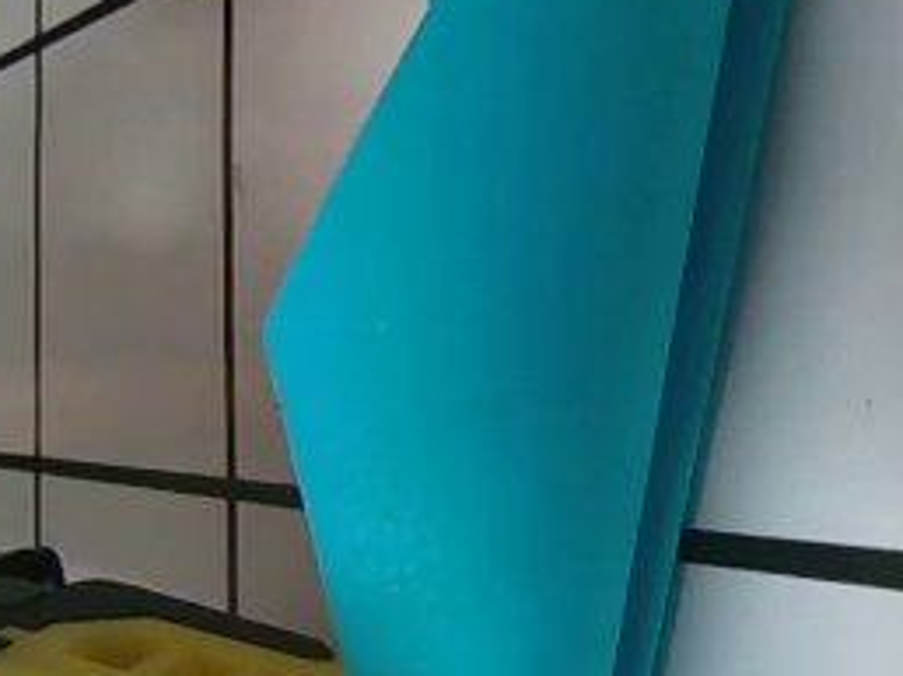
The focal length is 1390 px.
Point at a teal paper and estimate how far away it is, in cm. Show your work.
Location: (495, 334)
Edge pixels: (317, 217), (729, 297)
Size in the image = √((729 − 317)² + (297 − 217)²) = 420 px
True size ≈ 4.6 cm
Depth = focal length × true size / size in the image = 1390 × 4.6 / 420 = 15.2 cm
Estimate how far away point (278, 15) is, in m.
0.241
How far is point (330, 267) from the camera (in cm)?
15.2
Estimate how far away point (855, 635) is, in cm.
14.4
